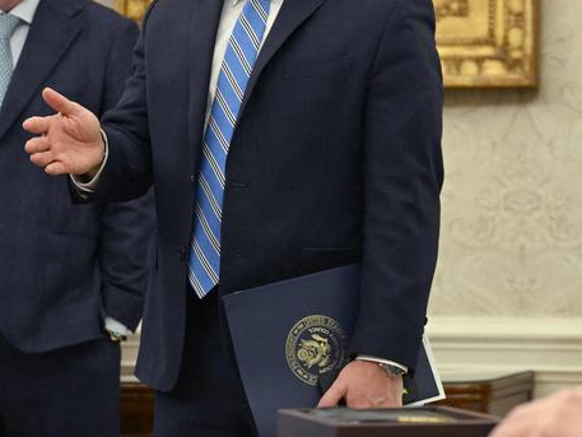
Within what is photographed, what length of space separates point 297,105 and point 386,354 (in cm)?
54

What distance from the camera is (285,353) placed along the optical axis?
318 cm

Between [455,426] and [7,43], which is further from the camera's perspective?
[7,43]

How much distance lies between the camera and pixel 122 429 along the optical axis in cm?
548

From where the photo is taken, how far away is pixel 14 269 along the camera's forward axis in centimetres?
417

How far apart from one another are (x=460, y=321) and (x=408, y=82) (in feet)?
8.08

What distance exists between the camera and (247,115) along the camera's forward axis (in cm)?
337

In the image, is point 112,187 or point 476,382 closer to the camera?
point 112,187

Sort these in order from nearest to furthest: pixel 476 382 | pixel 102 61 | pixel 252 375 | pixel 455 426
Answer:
pixel 455 426
pixel 252 375
pixel 102 61
pixel 476 382

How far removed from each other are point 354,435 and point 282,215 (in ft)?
3.85

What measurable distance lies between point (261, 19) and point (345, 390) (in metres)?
0.80

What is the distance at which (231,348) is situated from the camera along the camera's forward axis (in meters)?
3.23

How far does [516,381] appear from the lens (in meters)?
5.49

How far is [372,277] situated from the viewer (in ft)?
10.8

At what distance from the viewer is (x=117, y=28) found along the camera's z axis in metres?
4.42

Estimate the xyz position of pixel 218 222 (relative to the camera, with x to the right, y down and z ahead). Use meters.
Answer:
(-0.14, 0.01, 3.34)

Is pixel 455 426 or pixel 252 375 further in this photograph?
pixel 252 375

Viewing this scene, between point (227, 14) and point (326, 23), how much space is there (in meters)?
0.22

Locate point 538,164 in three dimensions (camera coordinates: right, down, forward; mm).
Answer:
(855, -185, 5738)

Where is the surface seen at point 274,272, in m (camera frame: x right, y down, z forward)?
(-0.03, 0.11, 3.30)

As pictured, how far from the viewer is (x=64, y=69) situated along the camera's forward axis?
434 cm

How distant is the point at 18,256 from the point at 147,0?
1.89 m

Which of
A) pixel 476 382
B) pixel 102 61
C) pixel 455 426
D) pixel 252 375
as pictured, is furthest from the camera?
pixel 476 382
